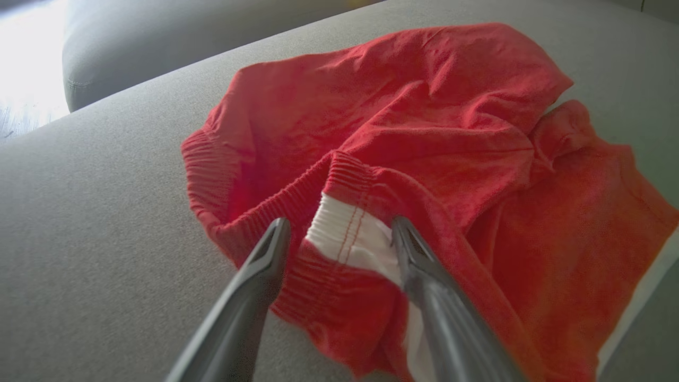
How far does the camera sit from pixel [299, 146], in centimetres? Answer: 16.2 cm.
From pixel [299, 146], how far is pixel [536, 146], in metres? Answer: 0.141 m.
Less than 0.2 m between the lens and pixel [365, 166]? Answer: Yep.
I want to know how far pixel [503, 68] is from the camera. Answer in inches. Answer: 6.5 in.
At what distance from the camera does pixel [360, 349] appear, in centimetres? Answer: 9.2 cm.
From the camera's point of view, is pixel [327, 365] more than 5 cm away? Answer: Yep.
